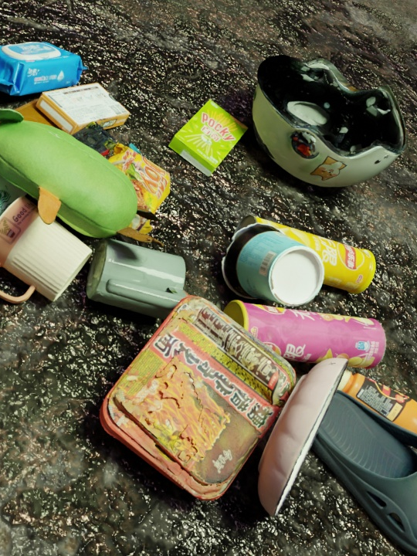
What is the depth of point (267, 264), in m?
0.89
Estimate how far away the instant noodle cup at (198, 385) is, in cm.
79.4
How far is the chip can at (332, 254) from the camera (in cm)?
106.7
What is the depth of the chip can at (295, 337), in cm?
92.3
